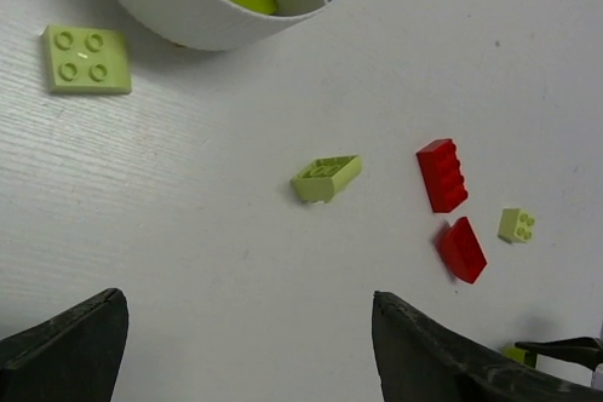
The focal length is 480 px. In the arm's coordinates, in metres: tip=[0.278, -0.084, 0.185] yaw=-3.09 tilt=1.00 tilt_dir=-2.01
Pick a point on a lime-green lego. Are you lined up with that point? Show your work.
Lime-green lego: at (86, 61)
Where the gripper would land, going straight down: (90, 264)
Gap right in the picture ~ -0.007 m
Gap up in the picture ~ 0.115 m
Picture right, in the arm's axes = (cos(yaw), sin(yaw)) = (cos(-3.09), sin(-3.09)) = (-0.999, -0.052)
Picture up, in the arm's axes = (-sin(yaw), cos(yaw)) = (0.052, -0.999)
Move = gap right * picture right + gap up * picture up = -0.007 * (-0.999, -0.052) + 0.115 * (0.052, -0.999) = (0.013, -0.115) m
Goal = tip + move = (0.278, -0.084) + (0.013, -0.115) = (0.291, -0.199) m
Distance to move = sqrt(0.013**2 + (-0.115)**2) = 0.116 m
Lined up (within 0.02 m)? 0.116 >= 0.02, so no
